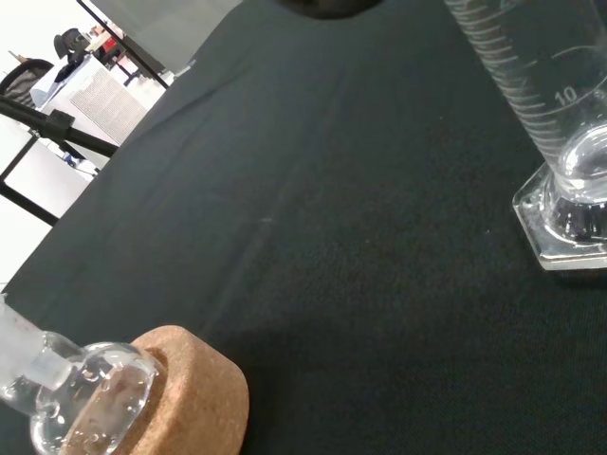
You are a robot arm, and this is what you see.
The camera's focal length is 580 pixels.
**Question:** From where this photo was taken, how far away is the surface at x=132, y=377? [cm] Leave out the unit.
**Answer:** 20.5

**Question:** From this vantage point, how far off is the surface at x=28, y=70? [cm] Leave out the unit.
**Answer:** 310.4

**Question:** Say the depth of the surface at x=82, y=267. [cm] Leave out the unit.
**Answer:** 50.9

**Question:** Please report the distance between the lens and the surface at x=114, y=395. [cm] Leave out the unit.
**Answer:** 19.9

